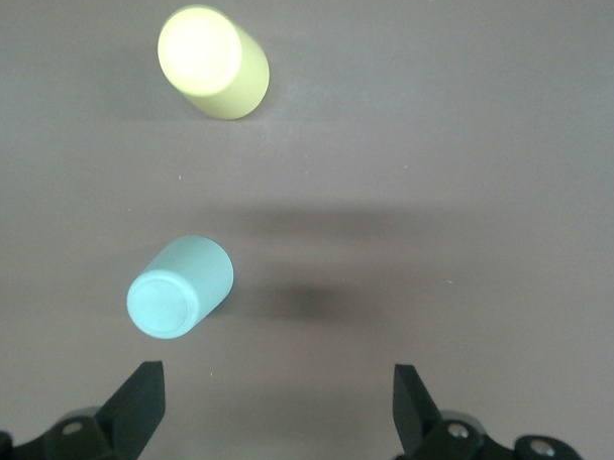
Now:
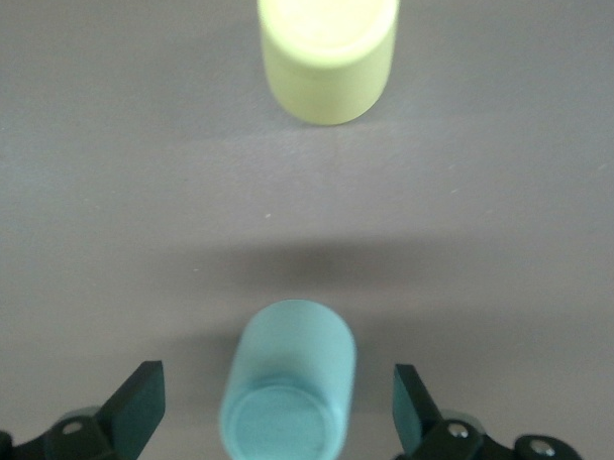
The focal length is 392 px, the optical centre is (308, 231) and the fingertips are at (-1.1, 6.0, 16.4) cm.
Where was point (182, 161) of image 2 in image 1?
[122, 133]
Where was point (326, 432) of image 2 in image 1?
[188, 310]
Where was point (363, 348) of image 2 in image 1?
[239, 272]
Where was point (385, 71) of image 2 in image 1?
[256, 88]
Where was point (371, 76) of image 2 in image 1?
[237, 96]
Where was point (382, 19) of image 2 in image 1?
[232, 64]
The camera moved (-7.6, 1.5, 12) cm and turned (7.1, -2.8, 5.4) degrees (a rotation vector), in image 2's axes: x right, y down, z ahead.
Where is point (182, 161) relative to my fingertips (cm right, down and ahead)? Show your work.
Same point in image 1: (122, 133)
Lens distortion: small
With the camera's turn undone = (122, 133) rotated by (-7.1, 2.8, -5.4) degrees = (143, 201)
Disparity in y = 201 - 161 = 40 px
Pixels from centre = 201 - 231 = -30 px
Depth = (focal length × move down - pixels from centre × move ahead) / disparity = (392 × 1.5 - (-30) × 12) / 40 = (588 - (-360)) / 40 = 948 / 40 = 23.7 cm
Right of the camera = (x - centre x) × depth / focal length = (182 - 308) × 23.7 / 392 = -7.6 cm
Down from the camera = (y - centre y) × depth / focal length = (161 - 231) × 23.7 / 392 = -4.2 cm
From the fingertips = (right, down, depth) - fingertips = (-7.6, -4.2, 23.7) - (-1.1, 6.0, 16.4) = (-6.5, -10.2, 7.3) cm
Is that point where the fingertips would close? no
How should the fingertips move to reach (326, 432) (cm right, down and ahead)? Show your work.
Same point in image 1: (188, 310)
Lens distortion: small
With the camera's turn undone = (188, 310) rotated by (-7.1, 2.8, -5.4) degrees = (215, 371)
Disparity in x = 215 - 326 = -111 px
Pixels from centre = 215 - 308 = -93 px
Depth = (focal length × move right - pixels from centre × move ahead) / disparity = (392 × (-7.6) - (-93) × 12) / (-111) = (-2979.2 - (-1116)) / (-111) = -1863.2 / (-111) = 16.8 cm
Right of the camera = (x - centre x) × depth / focal length = (326 - 308) × 16.8 / 392 = 0.8 cm
Down from the camera = (y - centre y) × depth / focal length = (432 - 231) × 16.8 / 392 = 8.6 cm
From the fingertips = (right, down, depth) - fingertips = (0.8, 8.6, 16.8) - (-1.1, 6.0, 16.4) = (1.9, 2.6, 0.4) cm
Is that point where the fingertips would close? no
